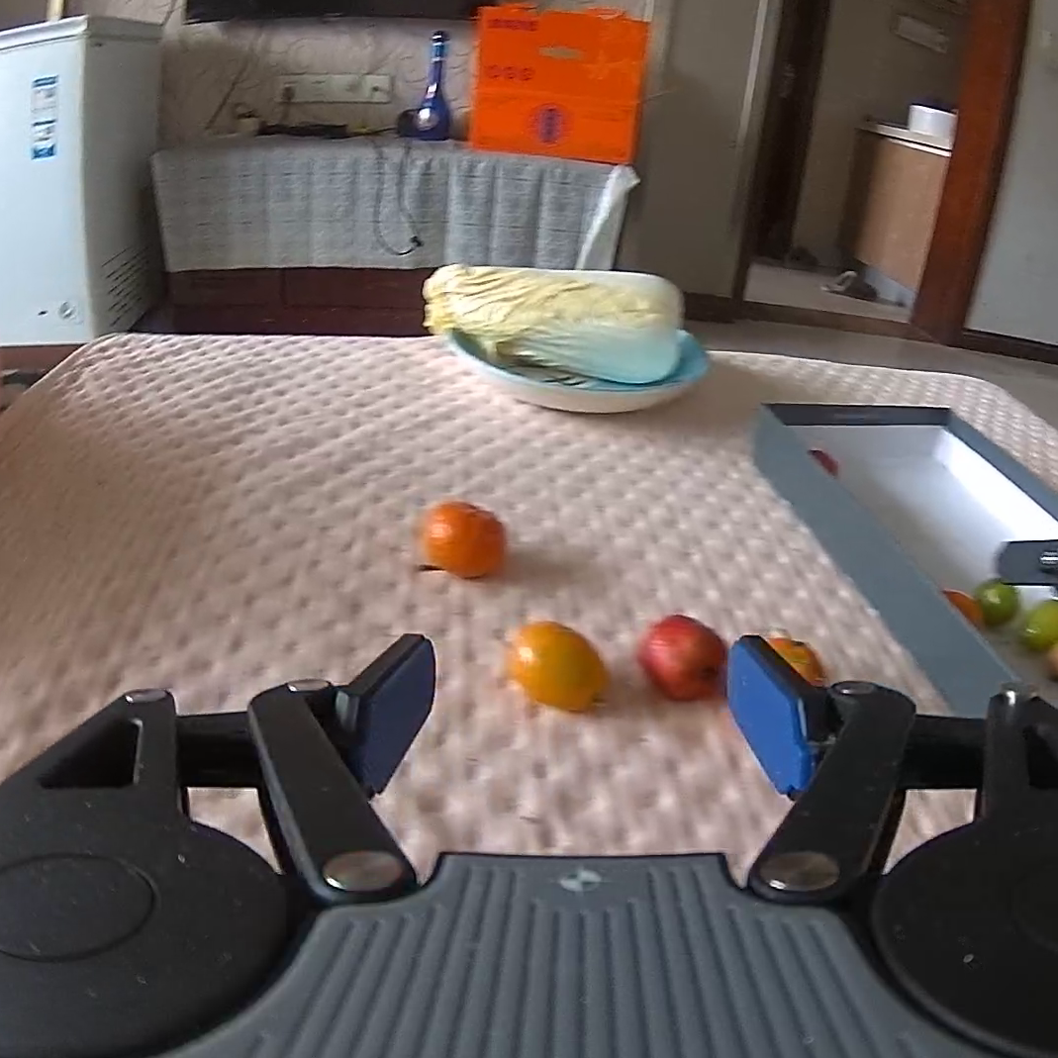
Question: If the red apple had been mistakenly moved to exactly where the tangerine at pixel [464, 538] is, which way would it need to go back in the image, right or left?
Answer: right

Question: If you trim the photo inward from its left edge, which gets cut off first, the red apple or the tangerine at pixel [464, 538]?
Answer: the tangerine

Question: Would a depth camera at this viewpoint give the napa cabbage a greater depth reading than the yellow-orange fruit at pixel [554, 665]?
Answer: yes

